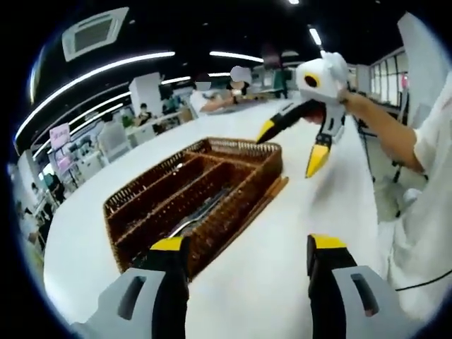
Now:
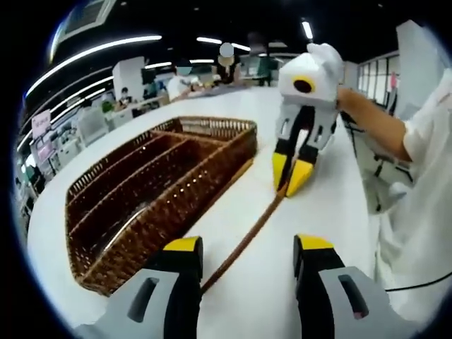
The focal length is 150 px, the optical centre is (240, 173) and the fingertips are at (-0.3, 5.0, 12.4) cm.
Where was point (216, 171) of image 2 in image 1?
[251, 190]
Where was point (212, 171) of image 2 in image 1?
[248, 191]
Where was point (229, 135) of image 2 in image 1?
[257, 155]
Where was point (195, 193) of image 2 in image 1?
[236, 210]
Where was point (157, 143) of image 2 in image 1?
[192, 164]
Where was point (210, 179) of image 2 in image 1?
[246, 197]
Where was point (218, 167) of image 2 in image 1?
[253, 186]
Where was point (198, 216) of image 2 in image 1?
[240, 230]
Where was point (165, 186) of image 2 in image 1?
[207, 203]
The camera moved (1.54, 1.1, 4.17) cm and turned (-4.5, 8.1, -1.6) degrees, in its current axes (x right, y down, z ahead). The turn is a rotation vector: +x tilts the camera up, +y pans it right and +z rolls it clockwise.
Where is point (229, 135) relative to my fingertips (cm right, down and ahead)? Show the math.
In image 1: (257, 155)
Lens distortion: small
Corrected for the turn = (257, 155) rotated by (4.5, -8.1, 1.6) degrees = (236, 143)
Disparity in y = 143 - 135 = 8 px, too small to triangulate
Estimated depth ≈ 31.6 cm
Right of the camera ≈ -2.2 cm
Down from the camera ≈ -8.3 cm
From the fingertips = (right, down, depth) - fingertips = (-2.2, -8.3, 31.6) - (-0.3, 5.0, 12.4) = (-1.9, -13.3, 19.2) cm
Is that point where the fingertips would close? no
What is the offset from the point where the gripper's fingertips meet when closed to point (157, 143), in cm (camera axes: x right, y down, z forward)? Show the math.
In image 1: (192, 164)
Lens distortion: too large to triangulate
Estimated depth ≈ 26.7 cm
Right of the camera ≈ -16.7 cm
Down from the camera ≈ -6.1 cm
From the fingertips = (right, down, depth) - fingertips = (-16.7, -6.1, 26.7) - (-0.3, 5.0, 12.4) = (-16.4, -11.1, 14.3) cm
Is that point where the fingertips would close? no
